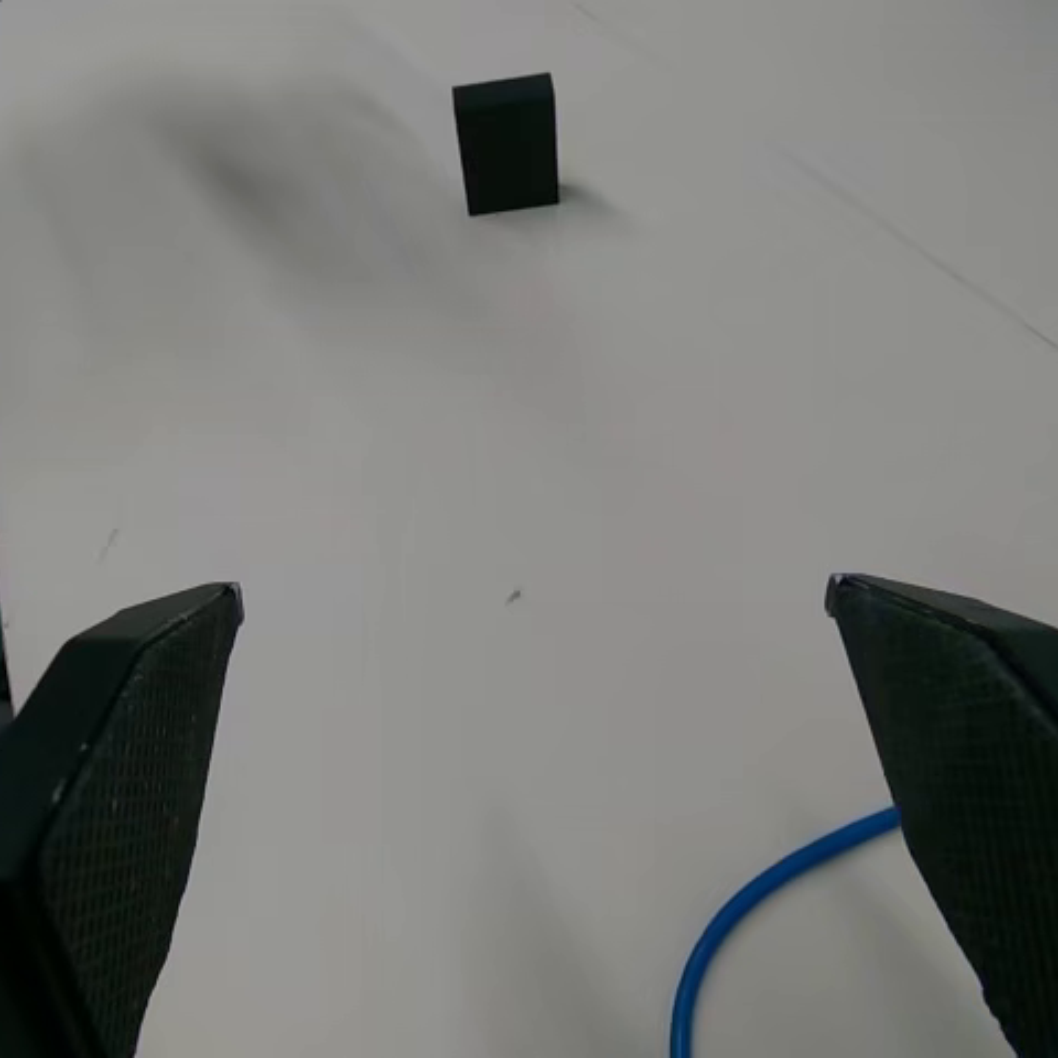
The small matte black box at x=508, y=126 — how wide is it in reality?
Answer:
approximately 0.040 m
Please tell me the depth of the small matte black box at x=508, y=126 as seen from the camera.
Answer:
approximately 0.366 m
